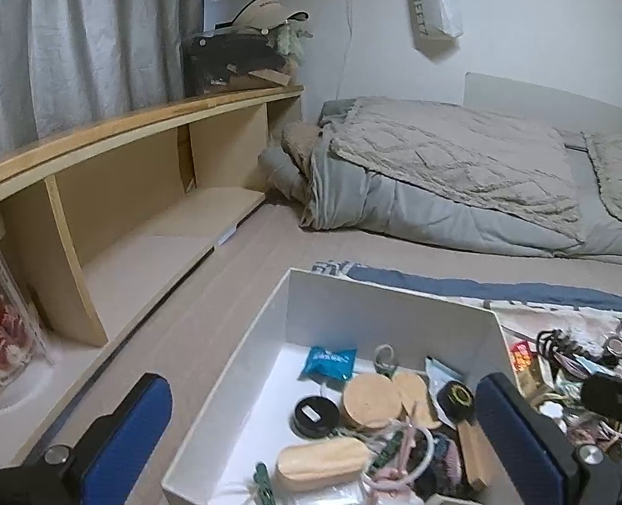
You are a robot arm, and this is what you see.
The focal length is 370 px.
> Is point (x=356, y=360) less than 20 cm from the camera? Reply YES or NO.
NO
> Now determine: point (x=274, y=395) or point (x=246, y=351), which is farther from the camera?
point (x=274, y=395)
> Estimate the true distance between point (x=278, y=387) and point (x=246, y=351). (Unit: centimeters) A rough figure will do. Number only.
11
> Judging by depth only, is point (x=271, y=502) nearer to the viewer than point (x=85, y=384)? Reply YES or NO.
YES
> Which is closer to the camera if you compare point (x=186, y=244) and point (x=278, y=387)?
point (x=278, y=387)
